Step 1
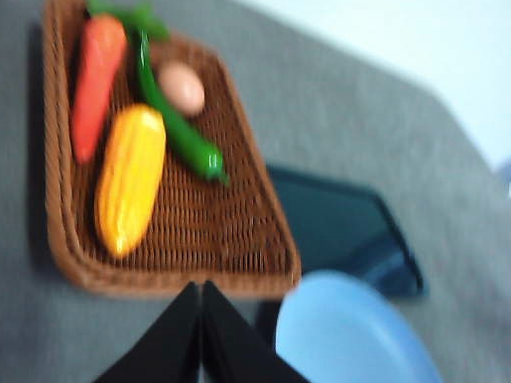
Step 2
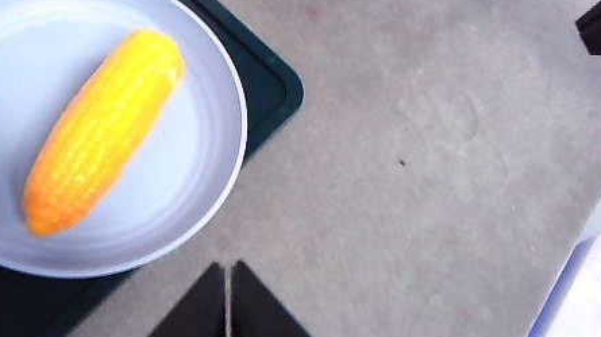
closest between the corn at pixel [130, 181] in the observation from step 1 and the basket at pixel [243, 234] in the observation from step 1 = corn
